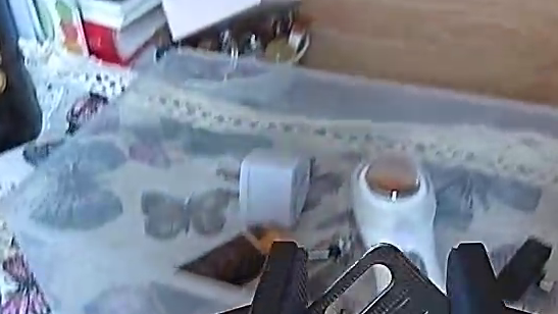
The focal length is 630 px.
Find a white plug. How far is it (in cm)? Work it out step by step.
Pixel: (276, 180)
Endpoints: (270, 226), (276, 155)
Apparent size = √((276 − 270)² + (226 − 155)²) = 71 px
True size ≈ 3.9 cm
Distance = focal length × true size ÷ apparent size = 630 × 3.9 ÷ 71 = 34.6 cm
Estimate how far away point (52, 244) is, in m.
0.22
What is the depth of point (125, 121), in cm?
32.0
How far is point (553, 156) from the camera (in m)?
0.37
